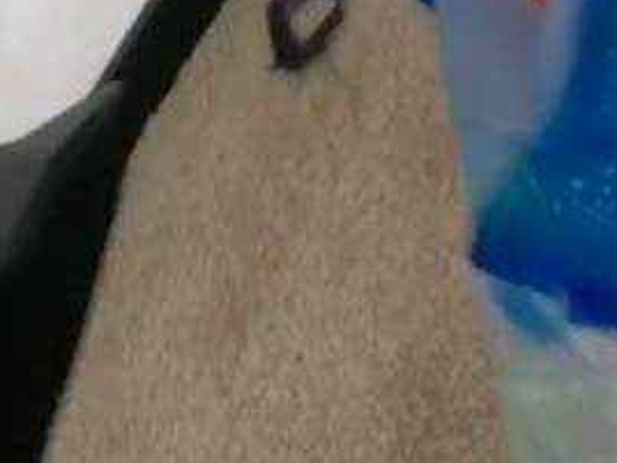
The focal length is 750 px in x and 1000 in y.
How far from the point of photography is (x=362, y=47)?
48.2 centimetres

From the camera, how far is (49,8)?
1.687 ft

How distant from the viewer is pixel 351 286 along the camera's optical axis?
0.431m

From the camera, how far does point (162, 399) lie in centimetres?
49.4

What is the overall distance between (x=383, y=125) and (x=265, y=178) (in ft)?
0.296

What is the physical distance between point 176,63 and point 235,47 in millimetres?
53

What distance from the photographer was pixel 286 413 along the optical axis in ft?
1.415

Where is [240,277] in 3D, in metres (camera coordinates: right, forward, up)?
(-0.044, 0.486, -0.021)

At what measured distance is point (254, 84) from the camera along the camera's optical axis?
20.98 inches

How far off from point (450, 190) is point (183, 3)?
0.253 metres

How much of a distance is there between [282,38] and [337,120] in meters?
0.080

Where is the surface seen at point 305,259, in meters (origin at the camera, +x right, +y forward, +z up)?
(-0.002, 0.458, -0.012)

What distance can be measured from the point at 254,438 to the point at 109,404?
0.134m

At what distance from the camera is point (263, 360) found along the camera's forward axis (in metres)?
0.453

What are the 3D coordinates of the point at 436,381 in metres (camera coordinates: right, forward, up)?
(0.064, 0.381, -0.055)

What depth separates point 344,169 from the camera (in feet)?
1.509

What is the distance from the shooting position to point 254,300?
18.64 inches

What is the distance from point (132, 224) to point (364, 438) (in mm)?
248
